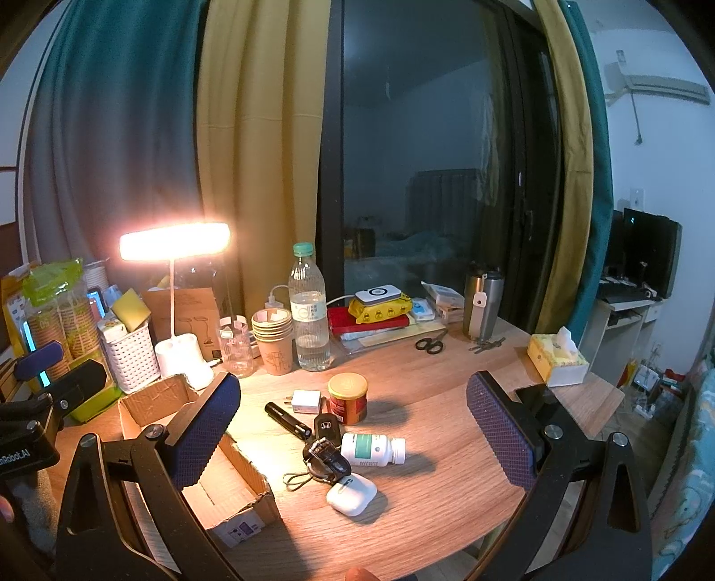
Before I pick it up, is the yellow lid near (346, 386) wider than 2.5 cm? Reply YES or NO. YES
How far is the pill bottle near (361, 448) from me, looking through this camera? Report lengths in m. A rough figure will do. 0.29 m
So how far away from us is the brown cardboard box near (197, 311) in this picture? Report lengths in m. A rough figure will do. 0.47 m
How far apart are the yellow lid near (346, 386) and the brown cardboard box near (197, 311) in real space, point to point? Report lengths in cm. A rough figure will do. 32 cm
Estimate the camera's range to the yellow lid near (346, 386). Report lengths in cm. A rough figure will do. 37 cm
